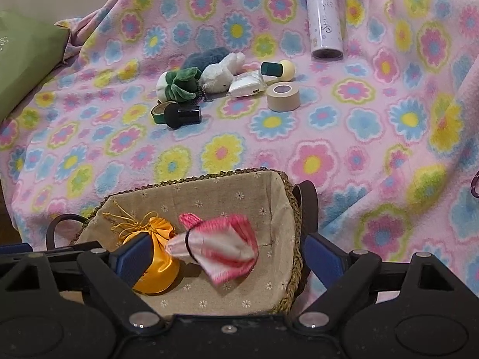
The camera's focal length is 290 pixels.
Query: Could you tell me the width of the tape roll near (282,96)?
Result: Approximately 4.5 cm.
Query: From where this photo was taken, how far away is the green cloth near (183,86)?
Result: Approximately 46.8 cm.
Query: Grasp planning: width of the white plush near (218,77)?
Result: Approximately 4.3 cm.
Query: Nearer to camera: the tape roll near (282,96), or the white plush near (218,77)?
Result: The tape roll.
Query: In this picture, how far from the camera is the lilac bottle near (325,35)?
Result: Approximately 47.0 cm.
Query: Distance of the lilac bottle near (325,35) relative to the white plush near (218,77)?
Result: Approximately 21.5 cm.
